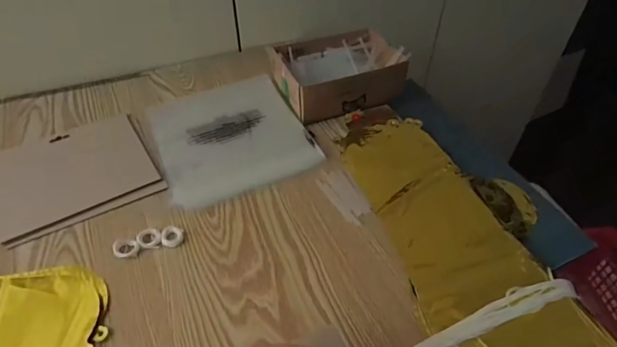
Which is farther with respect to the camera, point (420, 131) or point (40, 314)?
point (420, 131)

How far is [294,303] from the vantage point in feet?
1.458

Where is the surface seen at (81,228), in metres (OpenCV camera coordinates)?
(-0.278, 0.067, 0.512)

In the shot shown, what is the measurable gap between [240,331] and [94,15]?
1.906 ft

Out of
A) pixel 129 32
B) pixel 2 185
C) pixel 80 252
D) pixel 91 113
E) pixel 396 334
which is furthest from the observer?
pixel 129 32

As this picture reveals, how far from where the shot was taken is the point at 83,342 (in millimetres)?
410

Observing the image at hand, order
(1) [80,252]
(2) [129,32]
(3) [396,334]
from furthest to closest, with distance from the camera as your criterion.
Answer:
1. (2) [129,32]
2. (1) [80,252]
3. (3) [396,334]

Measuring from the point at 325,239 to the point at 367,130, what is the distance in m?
0.209

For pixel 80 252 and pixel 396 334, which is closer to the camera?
pixel 396 334

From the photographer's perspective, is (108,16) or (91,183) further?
(108,16)

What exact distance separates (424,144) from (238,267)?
324 millimetres

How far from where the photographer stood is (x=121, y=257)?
0.480 m

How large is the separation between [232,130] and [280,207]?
0.164 metres

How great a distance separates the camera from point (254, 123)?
2.117ft

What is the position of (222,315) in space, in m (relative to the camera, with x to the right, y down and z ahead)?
(-0.090, 0.148, 0.436)

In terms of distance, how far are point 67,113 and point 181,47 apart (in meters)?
0.237

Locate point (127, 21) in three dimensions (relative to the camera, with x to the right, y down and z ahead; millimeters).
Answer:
(-315, -264, 730)

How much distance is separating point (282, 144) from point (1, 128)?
17.00 inches

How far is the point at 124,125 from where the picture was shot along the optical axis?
2.120 ft

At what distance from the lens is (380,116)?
0.659 metres

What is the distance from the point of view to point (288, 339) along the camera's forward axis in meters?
0.418

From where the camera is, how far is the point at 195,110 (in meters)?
0.688

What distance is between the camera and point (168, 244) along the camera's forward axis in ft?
1.620
